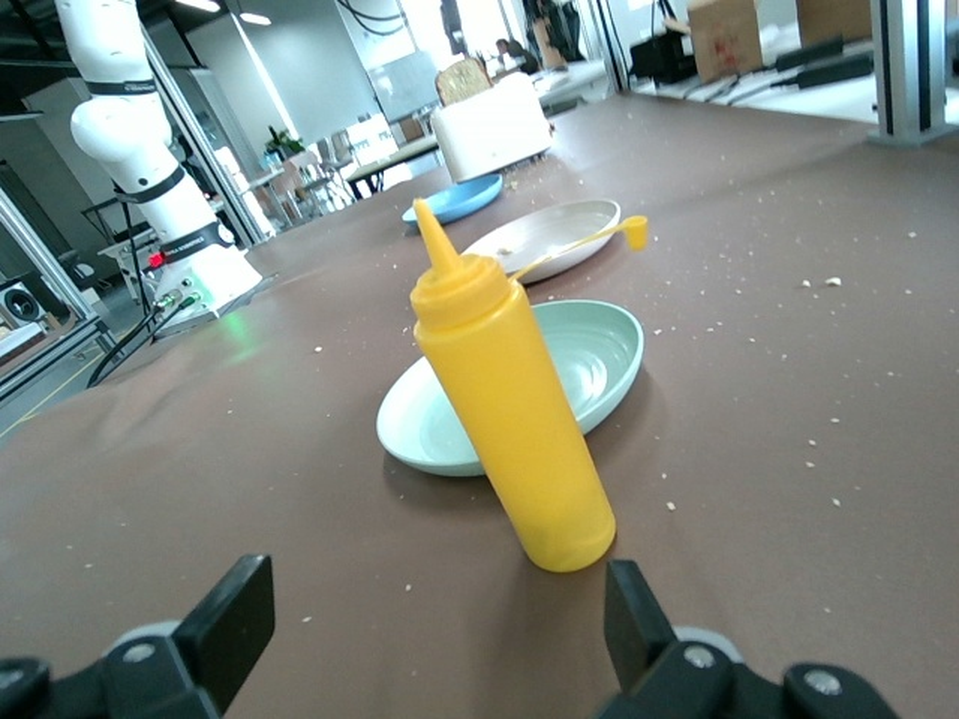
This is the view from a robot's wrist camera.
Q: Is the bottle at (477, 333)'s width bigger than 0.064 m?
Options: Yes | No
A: No
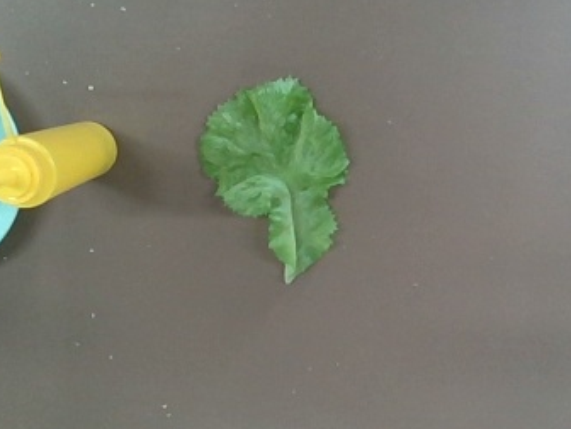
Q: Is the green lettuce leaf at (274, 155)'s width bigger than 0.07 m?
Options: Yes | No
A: Yes
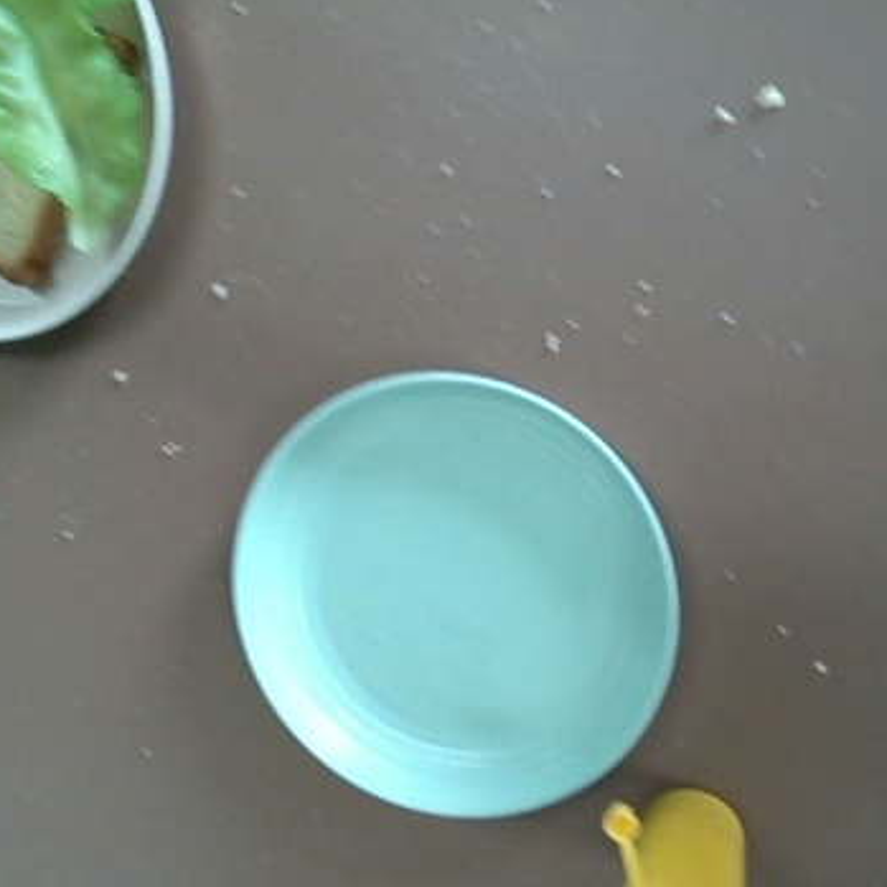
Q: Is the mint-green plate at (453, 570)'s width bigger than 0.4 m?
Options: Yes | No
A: No
